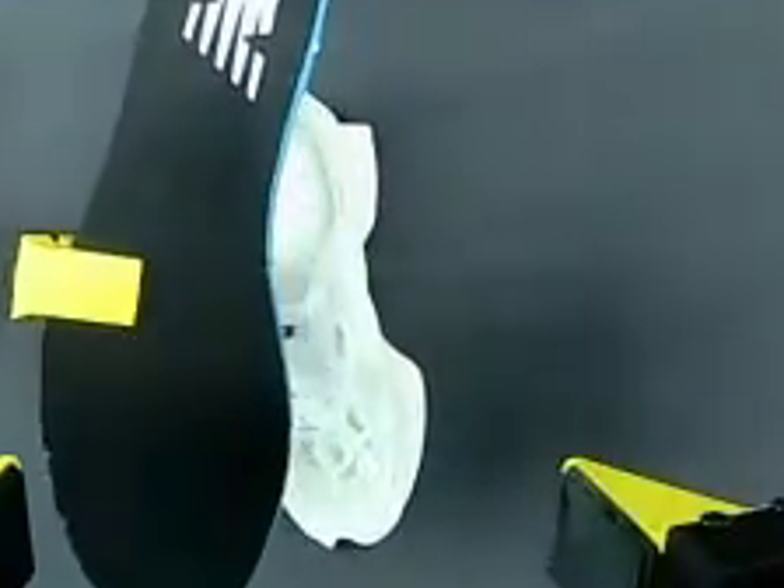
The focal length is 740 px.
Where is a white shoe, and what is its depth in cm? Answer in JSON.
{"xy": [348, 355], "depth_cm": 39.8}
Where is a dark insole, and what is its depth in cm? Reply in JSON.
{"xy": [183, 278], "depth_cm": 23.2}
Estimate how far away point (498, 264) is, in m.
0.469
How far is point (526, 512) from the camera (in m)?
0.425
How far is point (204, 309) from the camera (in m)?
0.229
